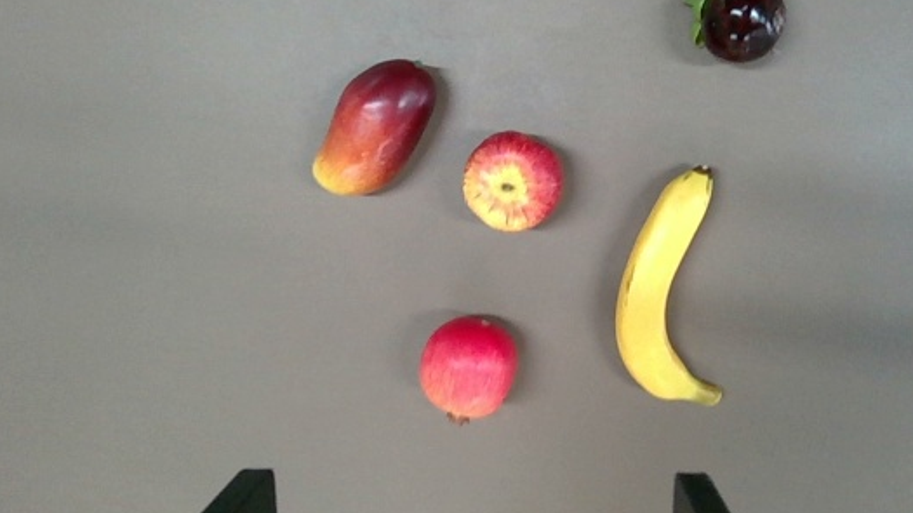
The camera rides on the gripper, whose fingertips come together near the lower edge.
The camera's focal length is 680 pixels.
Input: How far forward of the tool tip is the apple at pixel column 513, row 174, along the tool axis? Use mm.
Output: Approximately 328 mm.
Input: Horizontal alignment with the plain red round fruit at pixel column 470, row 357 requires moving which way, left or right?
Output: Left.
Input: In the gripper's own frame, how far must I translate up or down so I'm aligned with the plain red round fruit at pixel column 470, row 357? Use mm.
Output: Down by 48 mm.
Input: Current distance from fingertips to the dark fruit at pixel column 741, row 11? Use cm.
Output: Approximately 39.9 cm.
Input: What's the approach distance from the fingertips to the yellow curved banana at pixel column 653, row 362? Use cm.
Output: Approximately 35.9 cm.
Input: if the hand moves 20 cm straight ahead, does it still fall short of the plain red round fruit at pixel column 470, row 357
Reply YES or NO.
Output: YES.
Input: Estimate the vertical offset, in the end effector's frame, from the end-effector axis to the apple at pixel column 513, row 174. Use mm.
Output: Up by 90 mm.
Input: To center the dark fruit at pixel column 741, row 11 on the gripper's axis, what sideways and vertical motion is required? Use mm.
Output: Right by 161 mm / up by 199 mm.
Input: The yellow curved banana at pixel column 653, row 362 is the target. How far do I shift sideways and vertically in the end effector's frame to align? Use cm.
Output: Right by 11.6 cm / down by 5.5 cm.
